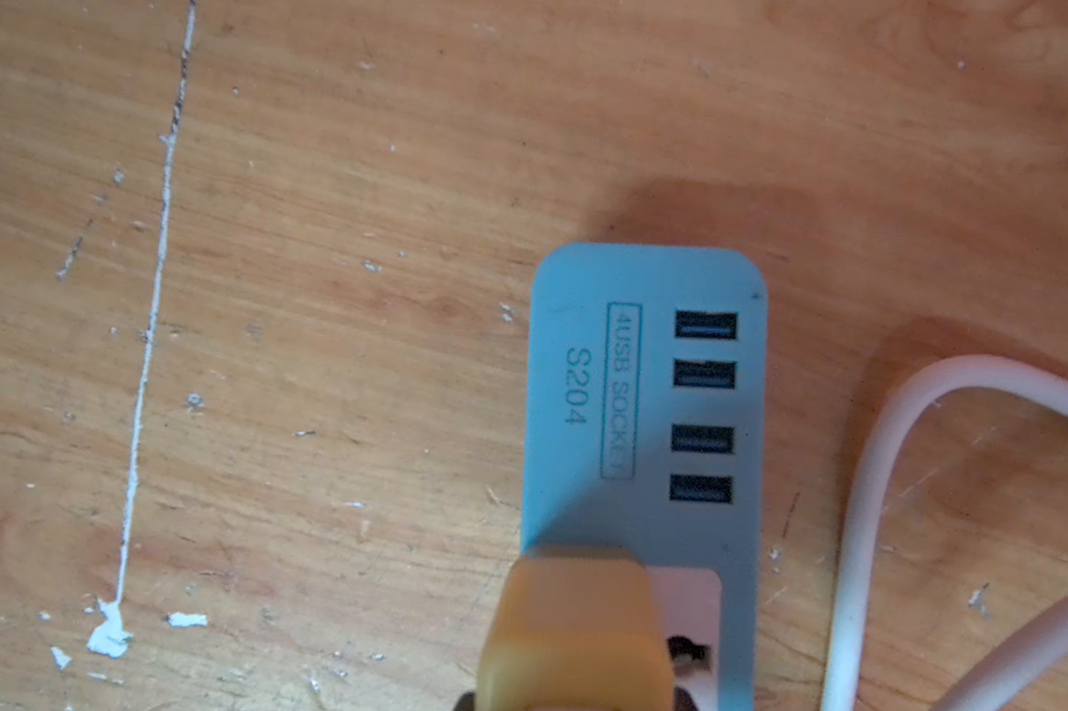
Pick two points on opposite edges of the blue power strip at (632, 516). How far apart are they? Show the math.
True size ≈ 4.9 cm
Edge pixels: (521, 512), (760, 521)
Size in the image = √((760 − 521)² + (521 − 512)²) = 239 px
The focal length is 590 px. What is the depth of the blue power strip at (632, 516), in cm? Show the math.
Depth = focal length × true size / size in the image = 590 × 4.9 / 239 = 12.1 cm
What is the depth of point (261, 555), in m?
0.154
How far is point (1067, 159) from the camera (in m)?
0.151
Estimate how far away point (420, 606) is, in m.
0.153
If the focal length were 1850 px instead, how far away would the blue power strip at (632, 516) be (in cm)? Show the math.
Depth = focal length × true size / size in the image = 1850 × 4.9 / 239 = 37.9 cm
